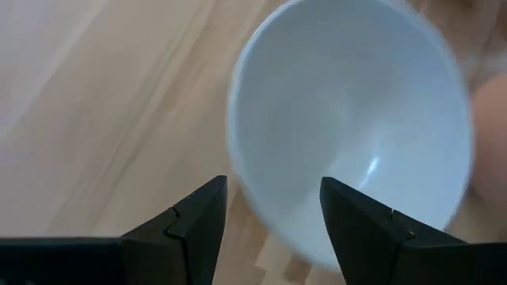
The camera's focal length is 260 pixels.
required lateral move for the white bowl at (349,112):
Right
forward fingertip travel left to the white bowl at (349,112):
11.5 cm
